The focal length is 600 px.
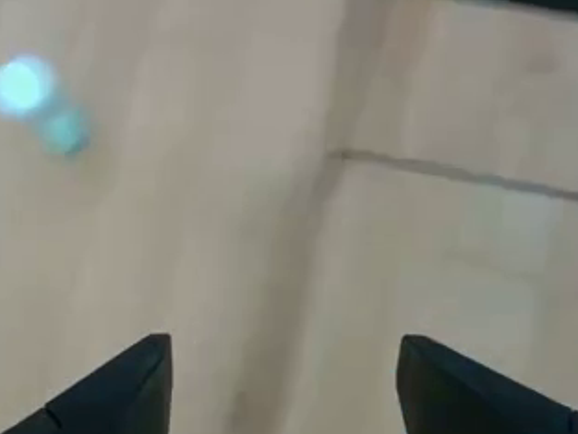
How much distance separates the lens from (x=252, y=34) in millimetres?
340

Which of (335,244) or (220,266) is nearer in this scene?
(335,244)

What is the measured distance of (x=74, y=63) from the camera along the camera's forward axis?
33.4cm

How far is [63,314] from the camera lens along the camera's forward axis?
0.30m

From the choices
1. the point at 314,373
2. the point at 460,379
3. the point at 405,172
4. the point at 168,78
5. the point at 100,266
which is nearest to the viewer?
the point at 460,379

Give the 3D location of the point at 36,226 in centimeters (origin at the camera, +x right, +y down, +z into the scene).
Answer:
(-13.6, 0.5, 31.0)

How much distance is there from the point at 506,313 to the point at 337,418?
0.08 metres

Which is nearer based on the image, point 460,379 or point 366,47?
point 460,379

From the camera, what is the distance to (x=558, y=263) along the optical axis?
0.26m

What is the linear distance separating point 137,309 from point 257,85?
13.7cm

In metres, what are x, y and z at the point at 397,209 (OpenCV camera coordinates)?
(0.046, -0.003, 0.267)

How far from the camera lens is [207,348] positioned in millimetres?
296

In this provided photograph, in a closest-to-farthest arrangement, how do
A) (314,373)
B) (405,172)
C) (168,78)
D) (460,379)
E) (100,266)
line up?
(460,379)
(314,373)
(405,172)
(100,266)
(168,78)

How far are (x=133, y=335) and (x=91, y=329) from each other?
23 mm

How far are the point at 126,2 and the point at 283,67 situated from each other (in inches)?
3.89

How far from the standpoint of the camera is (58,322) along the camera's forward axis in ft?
0.97

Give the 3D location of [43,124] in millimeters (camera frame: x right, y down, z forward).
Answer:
(-116, -43, 275)

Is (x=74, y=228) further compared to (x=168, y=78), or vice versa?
(x=168, y=78)

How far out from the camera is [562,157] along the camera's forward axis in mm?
324

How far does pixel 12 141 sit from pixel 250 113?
0.436ft

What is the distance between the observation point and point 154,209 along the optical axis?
31.4 cm

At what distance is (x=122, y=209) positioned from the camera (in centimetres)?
31.3

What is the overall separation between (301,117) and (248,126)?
29 mm
